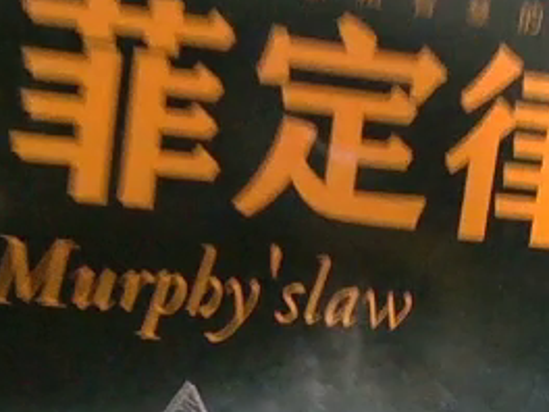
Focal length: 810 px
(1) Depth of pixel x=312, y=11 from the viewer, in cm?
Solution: 11
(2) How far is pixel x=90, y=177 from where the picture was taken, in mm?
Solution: 106
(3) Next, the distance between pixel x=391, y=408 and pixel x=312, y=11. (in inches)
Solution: 2
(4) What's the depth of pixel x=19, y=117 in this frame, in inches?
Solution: 4
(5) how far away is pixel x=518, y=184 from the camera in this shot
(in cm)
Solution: 12
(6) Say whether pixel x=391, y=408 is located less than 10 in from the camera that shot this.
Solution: yes
